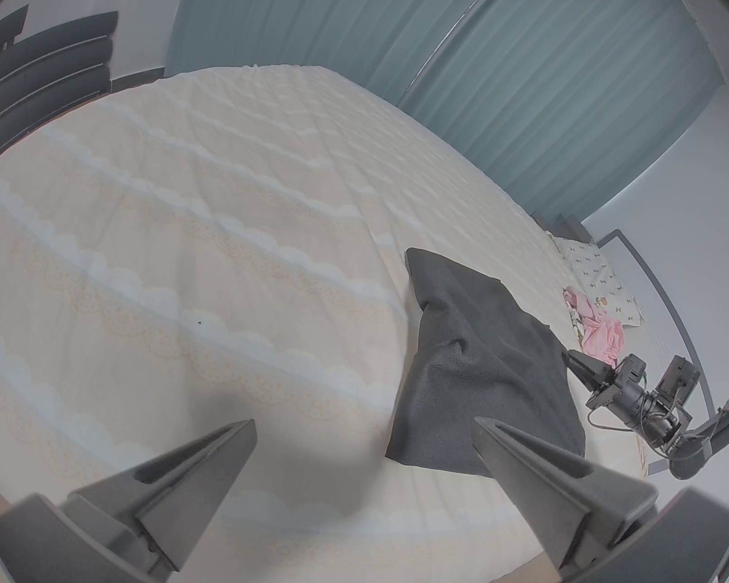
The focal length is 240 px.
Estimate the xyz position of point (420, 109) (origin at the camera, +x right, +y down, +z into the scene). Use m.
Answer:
(0.332, -1.087, 1.193)

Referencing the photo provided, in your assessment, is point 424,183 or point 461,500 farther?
point 424,183

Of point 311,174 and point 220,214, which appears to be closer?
point 220,214

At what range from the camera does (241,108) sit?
266mm

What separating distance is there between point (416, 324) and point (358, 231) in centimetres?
10.0

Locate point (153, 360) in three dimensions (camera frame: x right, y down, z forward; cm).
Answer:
(-10.3, 3.2, 8.8)

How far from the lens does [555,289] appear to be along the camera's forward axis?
610 millimetres

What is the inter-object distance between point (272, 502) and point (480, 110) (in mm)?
1743

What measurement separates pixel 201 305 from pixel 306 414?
8.4 centimetres

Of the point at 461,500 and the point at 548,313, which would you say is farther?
the point at 548,313

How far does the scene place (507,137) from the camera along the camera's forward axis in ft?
3.943

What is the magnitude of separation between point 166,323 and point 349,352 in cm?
10.8

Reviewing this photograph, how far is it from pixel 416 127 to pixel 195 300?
106.2 cm

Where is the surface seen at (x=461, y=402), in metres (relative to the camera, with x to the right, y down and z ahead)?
(0.069, 0.077, 0.148)

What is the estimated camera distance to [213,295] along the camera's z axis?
0.123m

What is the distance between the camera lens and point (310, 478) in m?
0.095

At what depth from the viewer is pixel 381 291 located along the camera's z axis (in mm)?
191

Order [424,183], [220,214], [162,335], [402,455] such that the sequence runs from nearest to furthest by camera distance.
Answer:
1. [162,335]
2. [402,455]
3. [220,214]
4. [424,183]

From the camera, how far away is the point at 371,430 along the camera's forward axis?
0.411 ft

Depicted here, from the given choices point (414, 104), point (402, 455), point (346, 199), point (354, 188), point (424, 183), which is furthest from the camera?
point (414, 104)

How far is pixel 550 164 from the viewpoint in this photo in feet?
4.099

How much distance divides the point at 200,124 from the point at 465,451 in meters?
0.407

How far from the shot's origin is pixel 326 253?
0.186m
